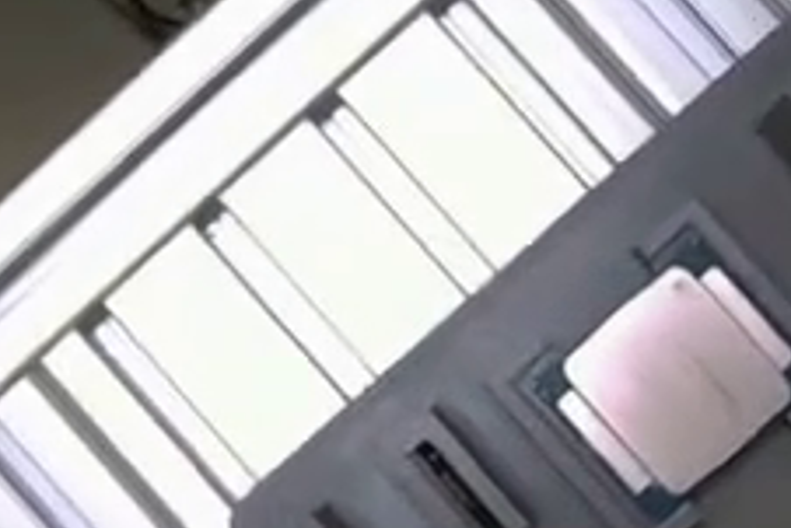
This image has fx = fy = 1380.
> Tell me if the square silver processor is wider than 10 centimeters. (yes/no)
No
